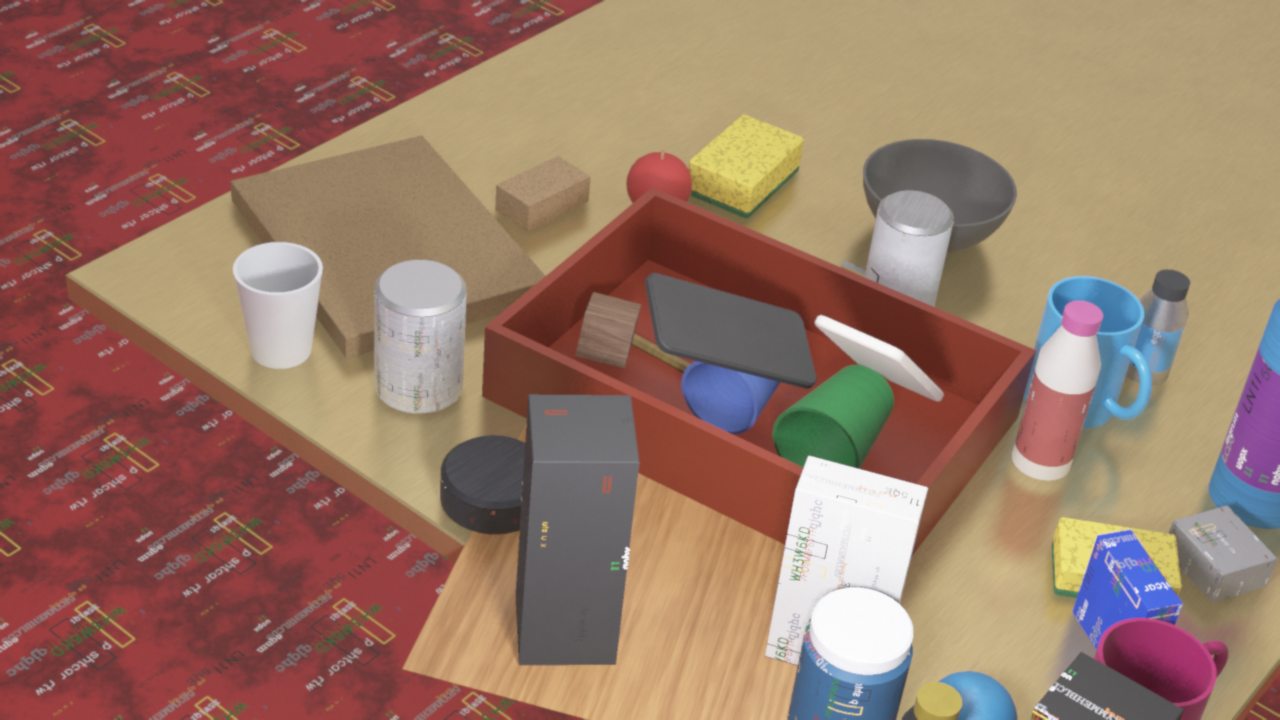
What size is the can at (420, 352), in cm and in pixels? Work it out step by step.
Real size: about 12.6 cm
Opposite edges: (420, 260), (420, 413)
Size in pixels = 413 - 260 = 153 px
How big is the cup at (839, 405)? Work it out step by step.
Real size: about 8.5 cm
Opposite edges: (811, 456), (861, 366)
Size in pixels = sqrt((861 - 811)^2 + (456 - 366)^2) = 103 px
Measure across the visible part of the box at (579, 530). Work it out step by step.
Real size: about 7.6 cm
Opposite edges: (520, 527), (630, 534)
Size in pixels = sqrt((630 - 520)^2 + (534 - 527)^2) = 110 px
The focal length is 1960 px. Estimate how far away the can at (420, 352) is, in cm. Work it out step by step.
Depth = focal length * real size / size in pixels = 1960 * 12.6 / 153 = 161.4 cm
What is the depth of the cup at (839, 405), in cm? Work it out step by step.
Depth = focal length * real size / size in pixels = 1960 * 8.5 / 103 = 161.7 cm
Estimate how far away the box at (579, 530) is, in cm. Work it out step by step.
Depth = focal length * real size / size in pixels = 1960 * 7.6 / 110 = 135.4 cm
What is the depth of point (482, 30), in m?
3.65
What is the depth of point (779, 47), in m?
2.14
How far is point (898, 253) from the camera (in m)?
1.70
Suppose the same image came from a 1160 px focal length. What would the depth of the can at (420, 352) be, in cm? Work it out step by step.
Depth = focal length * real size / size in pixels = 1160 * 12.6 / 153 = 95.5 cm
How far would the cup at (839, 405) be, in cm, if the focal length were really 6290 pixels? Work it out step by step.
Depth = focal length * real size / size in pixels = 6290 * 8.5 / 103 = 519.1 cm
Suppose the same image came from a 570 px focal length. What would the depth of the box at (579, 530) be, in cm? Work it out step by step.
Depth = focal length * real size / size in pixels = 570 * 7.6 / 110 = 39.4 cm
